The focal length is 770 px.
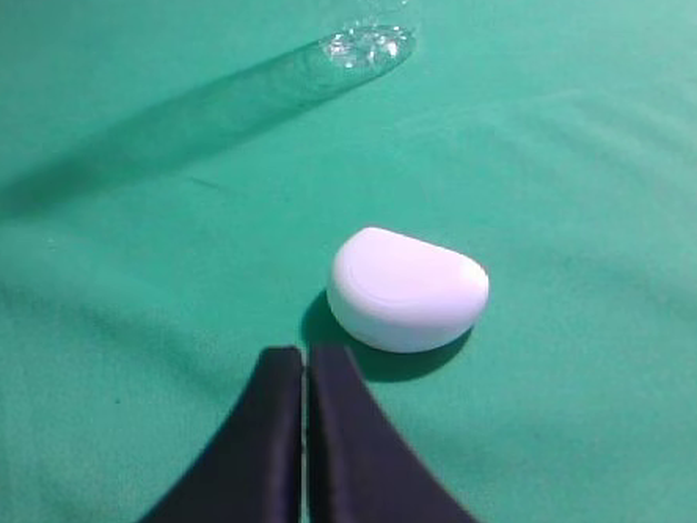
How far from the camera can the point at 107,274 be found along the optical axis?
1.135 feet

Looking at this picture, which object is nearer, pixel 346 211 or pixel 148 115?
pixel 346 211

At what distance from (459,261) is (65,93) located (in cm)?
29.1

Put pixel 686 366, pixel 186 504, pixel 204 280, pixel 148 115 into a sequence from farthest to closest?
pixel 148 115 > pixel 204 280 > pixel 686 366 > pixel 186 504

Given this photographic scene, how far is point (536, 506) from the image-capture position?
0.251 meters

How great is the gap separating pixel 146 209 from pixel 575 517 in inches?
9.08

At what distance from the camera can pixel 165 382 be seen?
11.90 inches

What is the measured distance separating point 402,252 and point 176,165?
15.6cm

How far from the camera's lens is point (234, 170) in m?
0.379

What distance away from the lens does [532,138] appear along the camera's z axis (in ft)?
1.181

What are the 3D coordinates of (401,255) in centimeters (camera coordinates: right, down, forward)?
(1.9, -0.2, 28.6)

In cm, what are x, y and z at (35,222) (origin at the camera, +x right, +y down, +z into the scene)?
(-15.7, -1.9, 37.9)

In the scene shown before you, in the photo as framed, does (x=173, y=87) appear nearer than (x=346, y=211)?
No

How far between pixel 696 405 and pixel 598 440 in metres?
0.034

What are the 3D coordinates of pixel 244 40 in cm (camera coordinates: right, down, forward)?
(-6.4, -13.5, 46.1)

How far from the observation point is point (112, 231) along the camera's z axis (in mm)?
365

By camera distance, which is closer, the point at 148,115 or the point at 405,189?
the point at 405,189

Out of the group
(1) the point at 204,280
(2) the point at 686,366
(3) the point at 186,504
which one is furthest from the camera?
(1) the point at 204,280

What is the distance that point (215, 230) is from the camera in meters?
0.354

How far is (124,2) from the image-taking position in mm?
517

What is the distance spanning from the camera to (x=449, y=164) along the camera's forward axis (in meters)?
0.358

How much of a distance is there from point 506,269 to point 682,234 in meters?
0.067

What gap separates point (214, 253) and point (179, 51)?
181mm
